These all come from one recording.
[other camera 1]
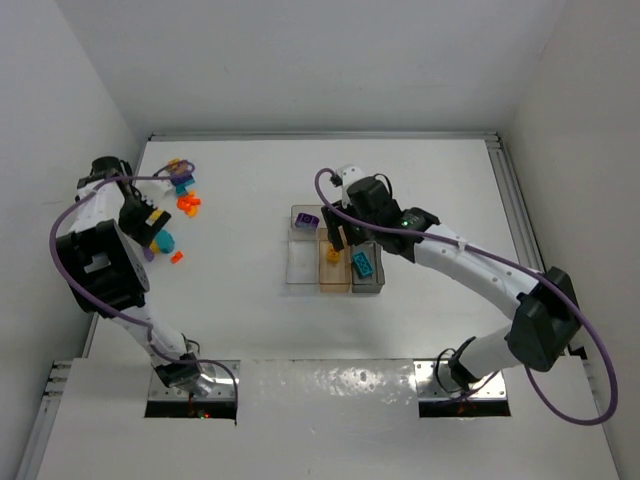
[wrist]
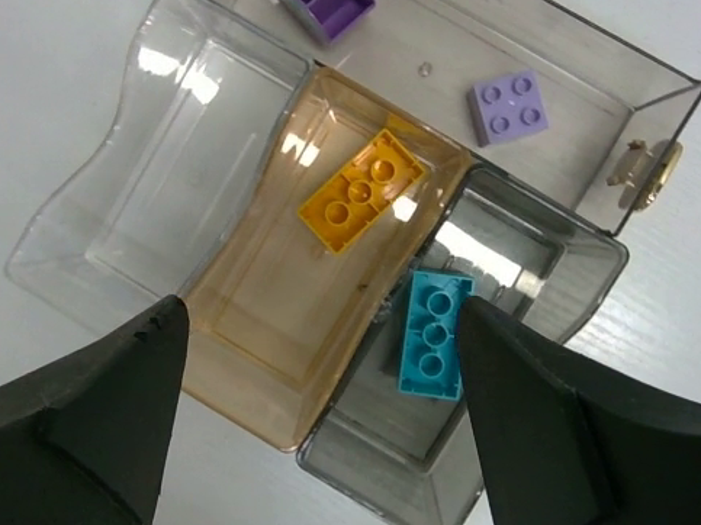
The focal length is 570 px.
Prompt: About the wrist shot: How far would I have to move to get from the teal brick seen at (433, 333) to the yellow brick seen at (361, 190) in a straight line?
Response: Around 82 millimetres.

